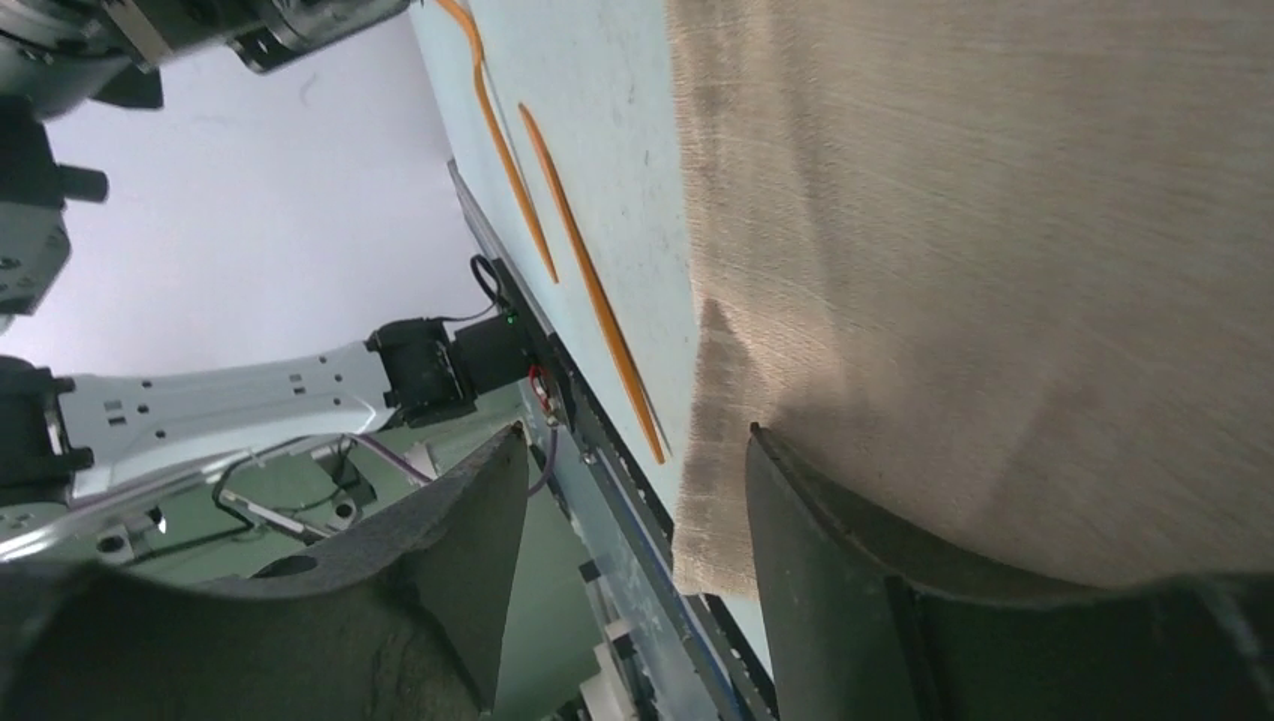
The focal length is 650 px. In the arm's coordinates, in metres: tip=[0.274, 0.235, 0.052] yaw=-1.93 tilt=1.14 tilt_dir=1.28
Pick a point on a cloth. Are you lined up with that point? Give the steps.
Cloth: at (980, 168)
Where the gripper would land if it went straight down: (734, 394)
Error right in the image ≈ 0.024 m
Error up in the image ≈ 0.081 m
Image right, in the arm's axes = (cos(yaw), sin(yaw)) = (cos(-1.93), sin(-1.93)) = (-0.352, -0.936)
Image up, in the arm's axes = (-sin(yaw), cos(yaw)) = (0.936, -0.352)
Move = error right × image right + error up × image up = 0.024 × (-0.352, -0.936) + 0.081 × (0.936, -0.352) = (0.067, -0.051) m
Goal = tip + move = (0.274, 0.235) + (0.067, -0.051) = (0.341, 0.184) m
Distance to move = √(0.067² + (-0.051)²) = 0.084 m
Lined up (within 0.02 m)? 0.084 ≥ 0.02, so no
